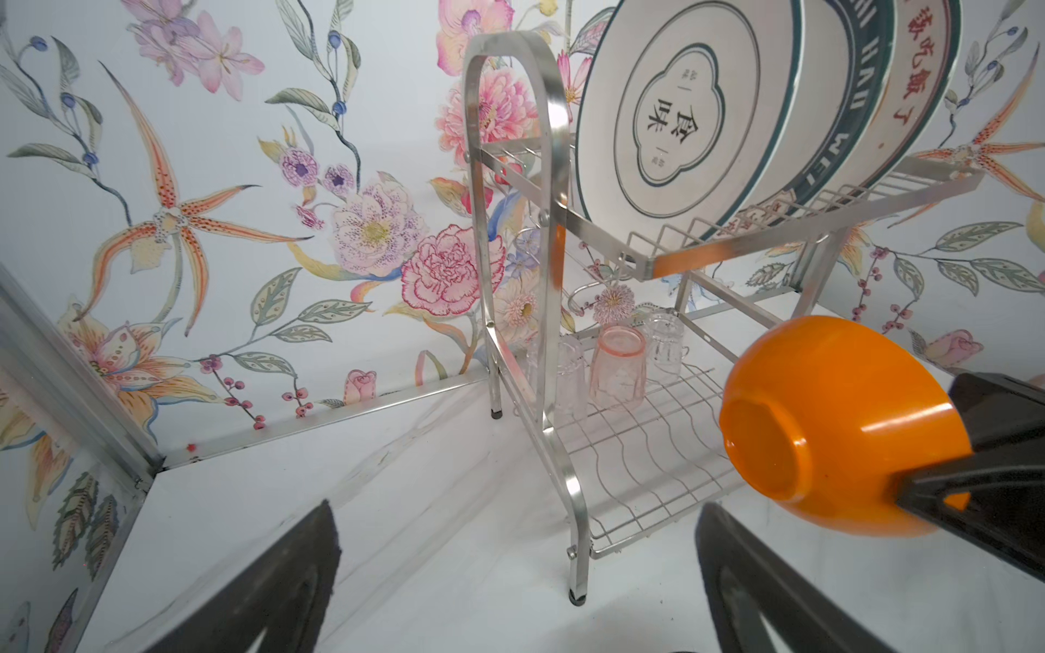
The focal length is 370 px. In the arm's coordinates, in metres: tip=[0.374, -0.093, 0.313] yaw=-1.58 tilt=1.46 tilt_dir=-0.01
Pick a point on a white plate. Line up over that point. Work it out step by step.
White plate: pixel (694, 66)
Spot straight below the gripper: below the image
Gap right in the image ≈ 0.129 m
Gap up in the image ≈ 0.249 m
Image right, in the arm's axes = (cos(yaw), sin(yaw)) = (cos(-1.58), sin(-1.58)) = (-0.009, -1.000)
Image up, in the arm's axes = (-sin(yaw), cos(yaw)) = (1.000, -0.009)
Move = gap right * image right + gap up * image up = 0.129 * (-0.009, -1.000) + 0.249 * (1.000, -0.009) = (0.248, -0.131) m
Target = tip + move = (0.374, -0.093) + (0.248, -0.131) = (0.622, -0.224) m
Distance to move = sqrt(0.248^2 + (-0.131)^2) = 0.280 m
Lined up before moving (within 0.02 m)? 0.280 >= 0.02, so no
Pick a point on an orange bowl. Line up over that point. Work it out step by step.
Orange bowl: pixel (840, 416)
Spot straight below the gripper: below the image
Gap right in the image ≈ 0.155 m
Gap up in the image ≈ 0.069 m
Image right, in the arm's axes = (cos(yaw), sin(yaw)) = (cos(-1.58), sin(-1.58)) = (-0.009, -1.000)
Image up, in the arm's axes = (-sin(yaw), cos(yaw)) = (1.000, -0.009)
Move = gap right * image right + gap up * image up = 0.155 * (-0.009, -1.000) + 0.069 * (1.000, -0.009) = (0.068, -0.156) m
Target = tip + move = (0.374, -0.093) + (0.068, -0.156) = (0.442, -0.249) m
Distance to move = sqrt(0.068^2 + (-0.156)^2) = 0.170 m
Lined up before moving (within 0.02 m)? 0.170 >= 0.02, so no
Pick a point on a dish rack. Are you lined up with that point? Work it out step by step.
Dish rack: pixel (672, 472)
Spot straight below the gripper: below the image
Gap right in the image ≈ 0.190 m
Gap up in the image ≈ 0.225 m
Image right, in the arm's axes = (cos(yaw), sin(yaw)) = (cos(-1.58), sin(-1.58)) = (-0.009, -1.000)
Image up, in the arm's axes = (-sin(yaw), cos(yaw)) = (1.000, -0.009)
Move = gap right * image right + gap up * image up = 0.190 * (-0.009, -1.000) + 0.225 * (1.000, -0.009) = (0.223, -0.192) m
Target = tip + move = (0.374, -0.093) + (0.223, -0.192) = (0.597, -0.285) m
Distance to move = sqrt(0.223^2 + (-0.192)^2) = 0.294 m
Lined up (within 0.02 m)? 0.294 >= 0.02, so no
